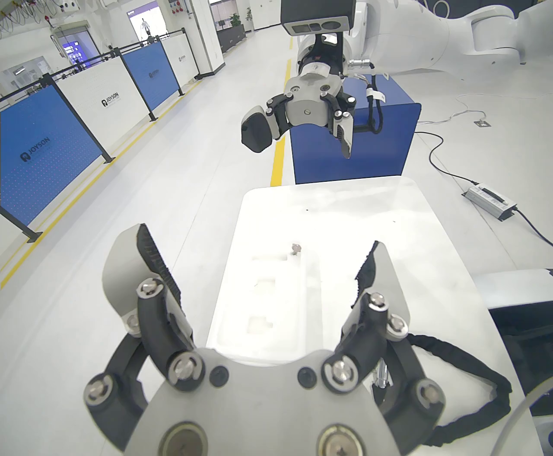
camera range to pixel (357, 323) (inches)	3.0
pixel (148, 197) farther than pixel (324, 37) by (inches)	71.3
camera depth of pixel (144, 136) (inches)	131.2
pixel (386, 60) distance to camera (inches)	11.4
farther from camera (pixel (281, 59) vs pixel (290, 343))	pixel (281, 59)
